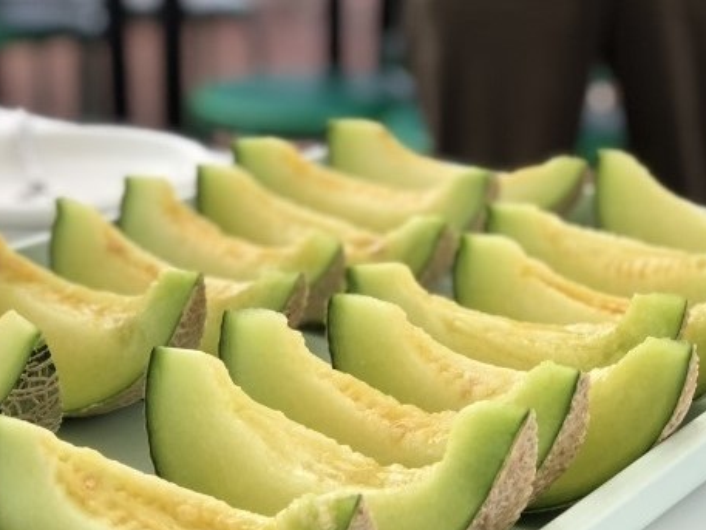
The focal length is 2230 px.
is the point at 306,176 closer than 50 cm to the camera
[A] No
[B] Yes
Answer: A
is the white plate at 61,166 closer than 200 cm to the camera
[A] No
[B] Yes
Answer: B
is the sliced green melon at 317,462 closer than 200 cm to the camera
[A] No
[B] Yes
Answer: B
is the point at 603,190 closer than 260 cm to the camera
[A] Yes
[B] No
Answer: A
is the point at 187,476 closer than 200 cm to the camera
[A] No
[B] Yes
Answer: B
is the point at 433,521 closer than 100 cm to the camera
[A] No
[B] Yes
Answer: B
